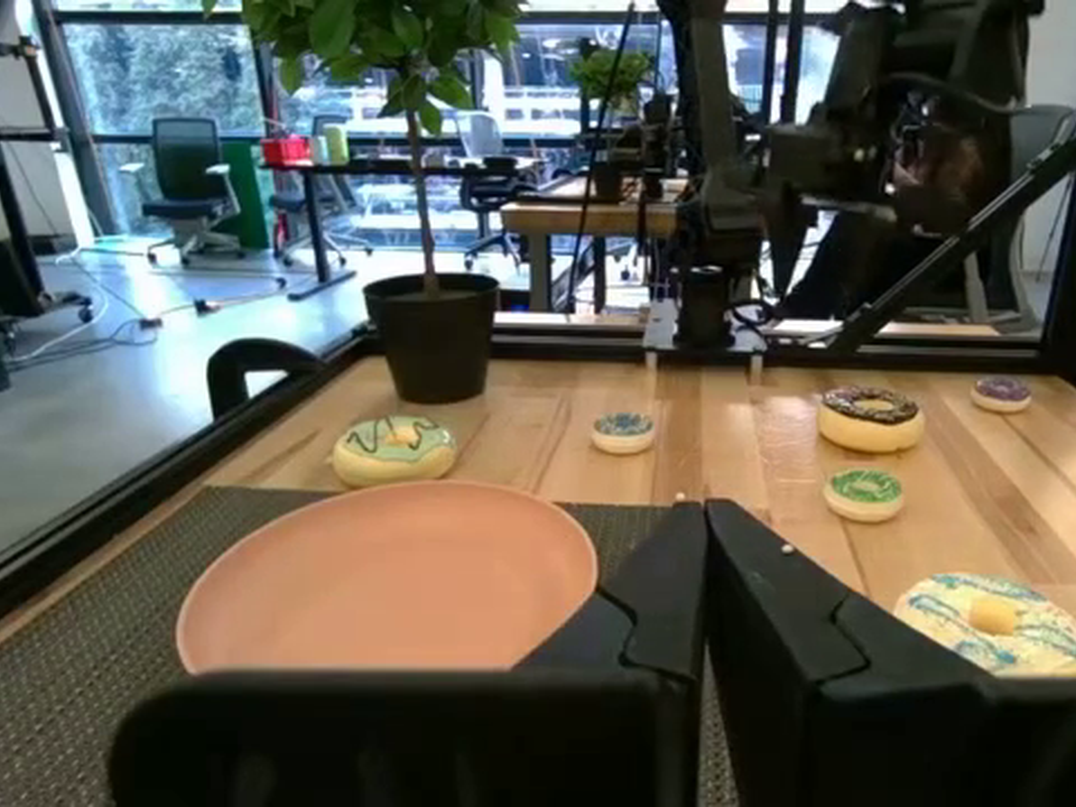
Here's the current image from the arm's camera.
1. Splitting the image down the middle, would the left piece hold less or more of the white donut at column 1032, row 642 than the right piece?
less
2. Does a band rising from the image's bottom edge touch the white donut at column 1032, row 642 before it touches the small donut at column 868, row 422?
yes
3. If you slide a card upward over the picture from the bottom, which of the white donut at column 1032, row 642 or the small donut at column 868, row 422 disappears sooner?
the white donut
